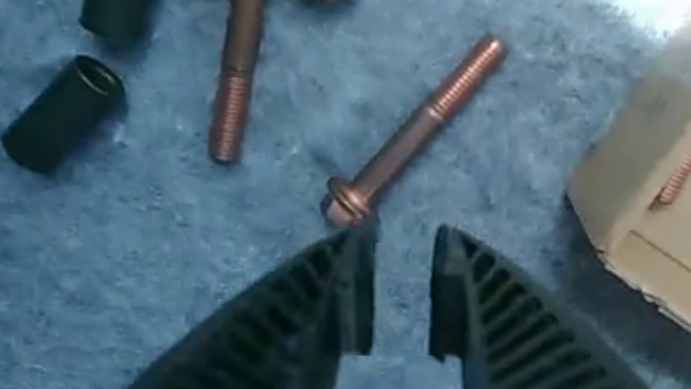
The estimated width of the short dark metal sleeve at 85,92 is 1.7 centimetres.
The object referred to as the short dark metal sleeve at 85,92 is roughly 3.7 centimetres long.
